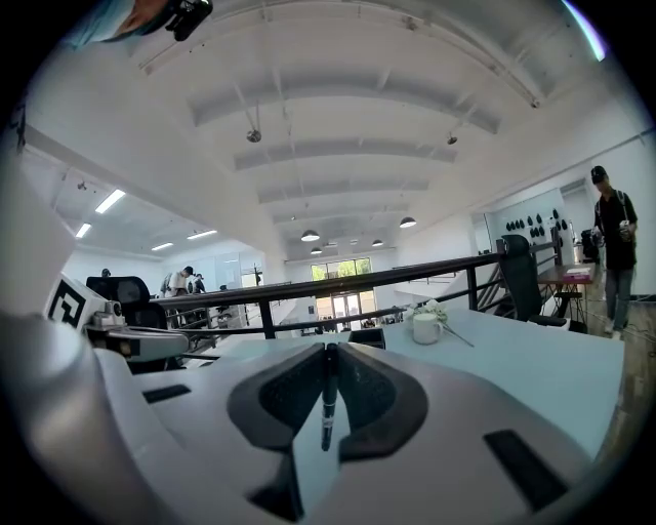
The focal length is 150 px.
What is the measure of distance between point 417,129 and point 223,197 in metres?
4.512

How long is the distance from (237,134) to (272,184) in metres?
1.738

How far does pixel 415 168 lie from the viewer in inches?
149.96

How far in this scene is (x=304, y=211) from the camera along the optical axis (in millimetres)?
5339

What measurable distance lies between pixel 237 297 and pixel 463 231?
534.0 cm

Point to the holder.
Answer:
(366, 337)

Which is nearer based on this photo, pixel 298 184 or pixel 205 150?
pixel 205 150

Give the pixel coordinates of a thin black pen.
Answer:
(327, 395)

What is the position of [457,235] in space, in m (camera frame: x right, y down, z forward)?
(3.816, -0.857, 3.833)

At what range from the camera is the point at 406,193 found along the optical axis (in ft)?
15.884

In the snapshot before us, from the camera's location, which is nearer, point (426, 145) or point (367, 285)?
point (367, 285)

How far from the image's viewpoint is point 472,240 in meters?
3.381

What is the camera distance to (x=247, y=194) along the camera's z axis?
3.784 meters

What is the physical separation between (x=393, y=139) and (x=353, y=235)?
173.19 inches

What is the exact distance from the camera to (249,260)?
16.094ft

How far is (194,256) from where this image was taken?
4.483 meters

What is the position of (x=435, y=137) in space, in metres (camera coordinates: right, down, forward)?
(2.483, -2.985, 2.634)

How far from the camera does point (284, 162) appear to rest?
10.509 feet

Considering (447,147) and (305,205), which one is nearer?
(447,147)
